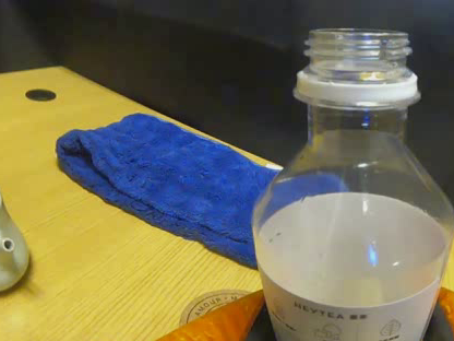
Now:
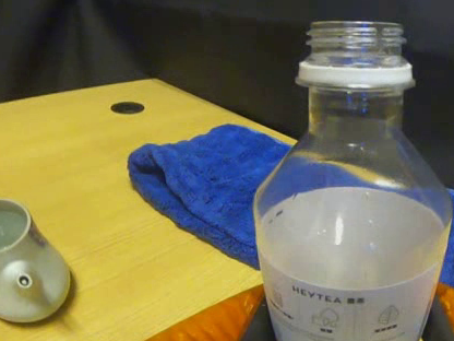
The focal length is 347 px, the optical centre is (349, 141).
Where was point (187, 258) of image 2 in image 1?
[118, 227]
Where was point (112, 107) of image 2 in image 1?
[26, 94]
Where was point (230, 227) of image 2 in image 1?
[153, 200]
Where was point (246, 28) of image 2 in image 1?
[156, 25]
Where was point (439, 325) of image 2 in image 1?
on the gripper
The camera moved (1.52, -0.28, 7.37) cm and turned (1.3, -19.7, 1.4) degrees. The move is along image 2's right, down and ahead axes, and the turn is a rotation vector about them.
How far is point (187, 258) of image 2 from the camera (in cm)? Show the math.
In image 1: (118, 227)
Lens distortion: too large to triangulate
Depth ≈ 22.6 cm
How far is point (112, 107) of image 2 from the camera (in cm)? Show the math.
In image 1: (26, 94)
Lens distortion: too large to triangulate
Depth ≈ 47.5 cm
